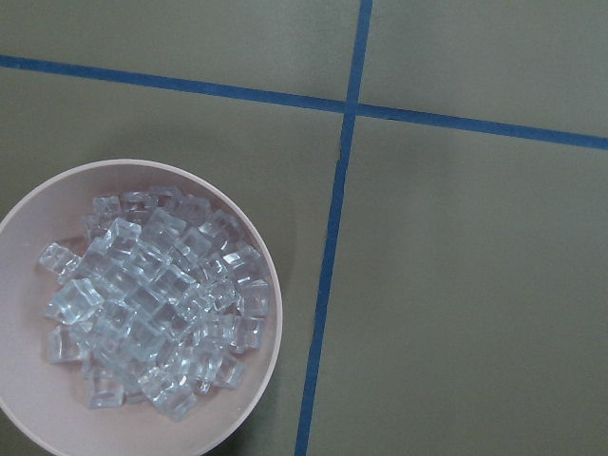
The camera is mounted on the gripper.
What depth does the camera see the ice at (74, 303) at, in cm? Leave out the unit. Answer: 31.9
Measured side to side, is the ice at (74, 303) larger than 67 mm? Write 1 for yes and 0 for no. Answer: 0
